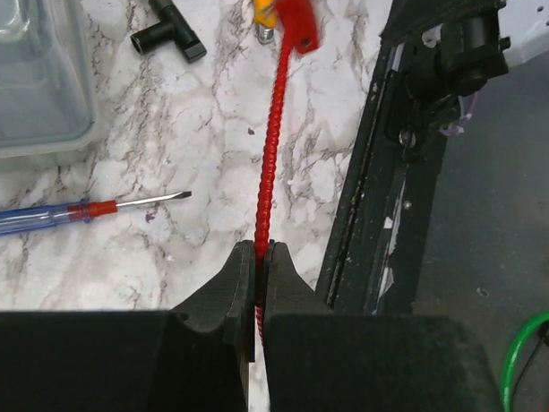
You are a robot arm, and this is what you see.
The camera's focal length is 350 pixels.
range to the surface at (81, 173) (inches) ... 13.4
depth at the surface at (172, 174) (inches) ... 14.8
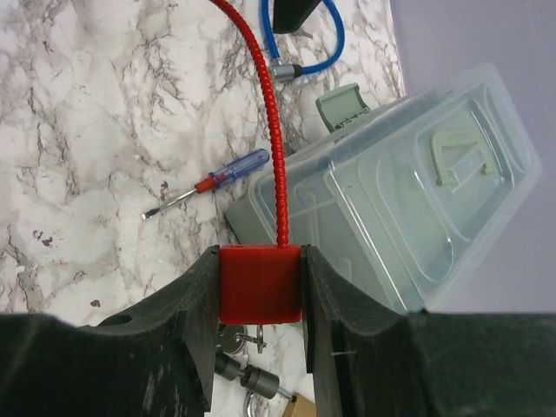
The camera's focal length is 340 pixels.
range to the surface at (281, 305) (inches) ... 5.2
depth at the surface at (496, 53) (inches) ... 23.1
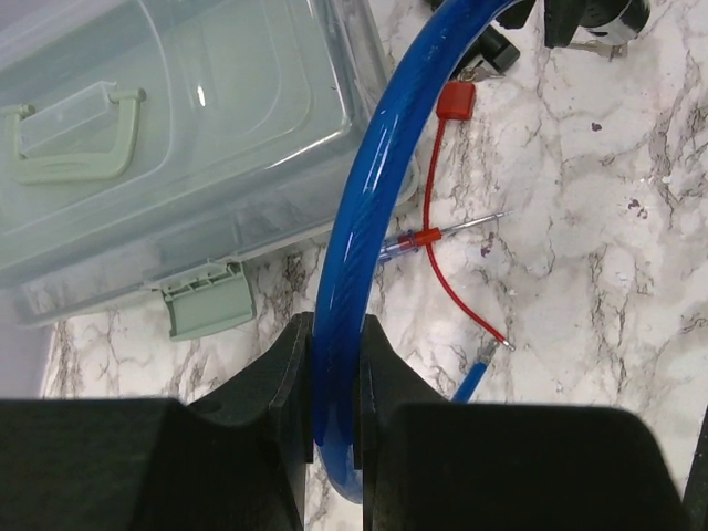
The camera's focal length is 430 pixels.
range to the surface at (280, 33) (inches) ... 9.9
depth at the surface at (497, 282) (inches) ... 16.4
